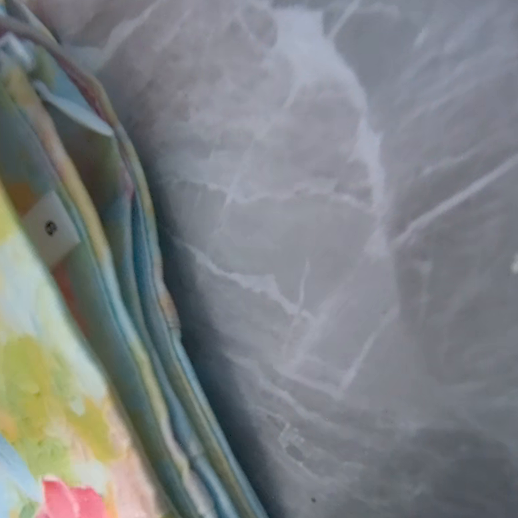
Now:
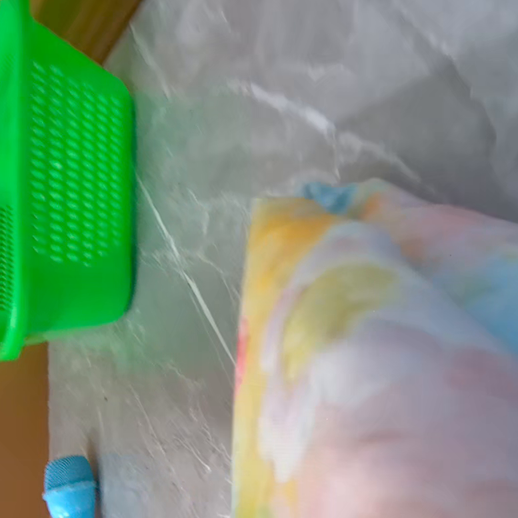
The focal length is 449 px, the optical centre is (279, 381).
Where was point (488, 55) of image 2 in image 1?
out of view
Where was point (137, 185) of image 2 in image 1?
out of view
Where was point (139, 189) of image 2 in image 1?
out of view
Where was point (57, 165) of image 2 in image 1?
out of view
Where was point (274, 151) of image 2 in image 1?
out of view
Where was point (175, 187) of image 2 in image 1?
out of view
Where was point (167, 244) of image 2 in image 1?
out of view
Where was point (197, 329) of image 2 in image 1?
out of view
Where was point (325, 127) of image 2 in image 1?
out of view
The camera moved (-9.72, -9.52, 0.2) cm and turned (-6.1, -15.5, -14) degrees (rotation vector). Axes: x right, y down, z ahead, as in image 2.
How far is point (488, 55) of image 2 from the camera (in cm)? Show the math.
Same point in image 1: out of view, so can't triangulate
Estimated depth ≈ 15.6 cm
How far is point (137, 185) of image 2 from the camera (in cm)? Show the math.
Same point in image 1: out of view, so can't triangulate
Estimated depth ≈ 39.2 cm
